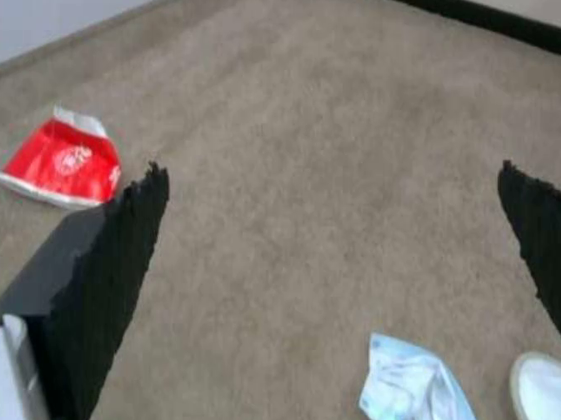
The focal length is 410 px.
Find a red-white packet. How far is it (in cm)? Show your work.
Pixel: (65, 165)
Edge pixels: (22, 145), (119, 175)
Span in pixels = sqrt((119 - 22)^2 + (175 - 145)^2) = 102 px
True span: about 15.1 cm
Distance from the camera = focal length * true span / span in pixels = 410 * 15.1 / 102 = 60.7 cm
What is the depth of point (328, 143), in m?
0.733
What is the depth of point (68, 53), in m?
0.884
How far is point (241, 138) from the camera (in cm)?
72.2
